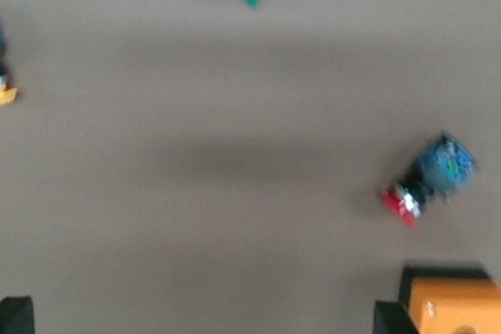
From where the picture was taken, the yellow button at (464, 327) is about 47.3cm away.
The lateral offset of the yellow button at (464, 327) from the gripper fingertips is 19.3cm right.
The gripper's vertical error to the yellow button at (464, 327), expressed in its own frame, is 16.0cm down.
